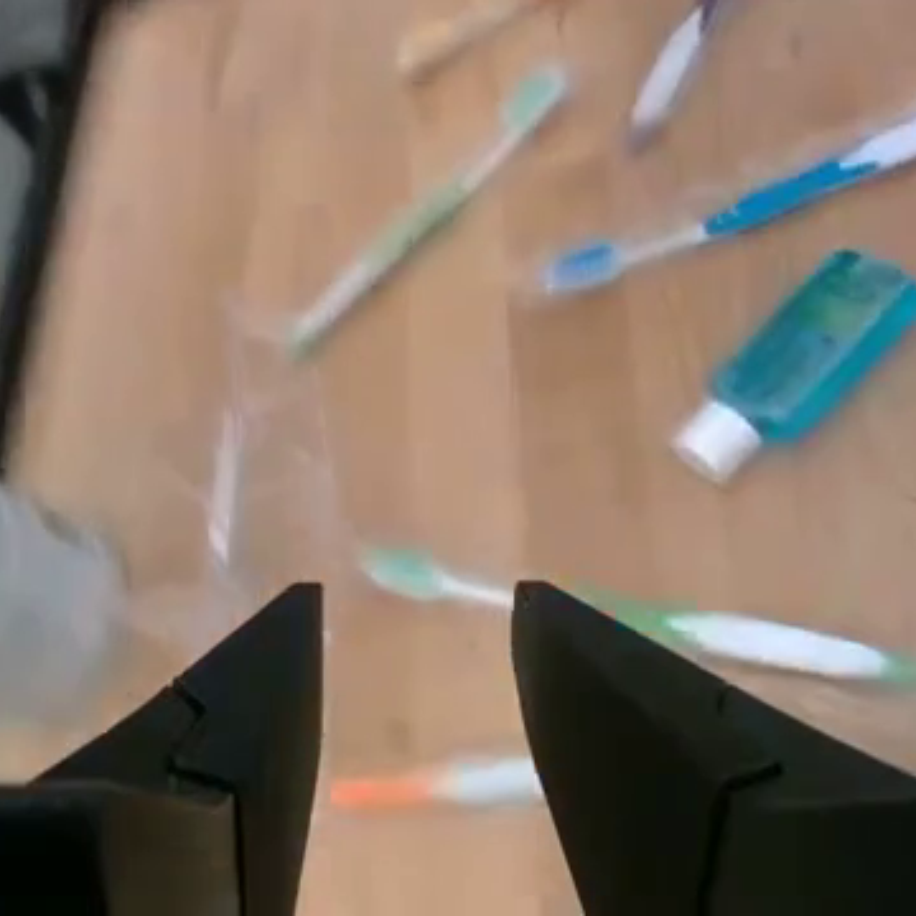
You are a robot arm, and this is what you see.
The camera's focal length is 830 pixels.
The gripper tips — how far from the blue handle at column 784, row 194? (Unit: cm) Just the number.

27.9

What is the remaining forward travel for the fingers to reach the toothbrush at column 589, row 265? (Unit: cm) Just the number.

24.7

Horizontally speaking, is the toothbrush at column 589, row 265 right of the tool tip?

Yes

From the hand camera, give the toothbrush at column 589, row 265's vertical offset from the gripper centerline. (Unit: cm)

1.8 up

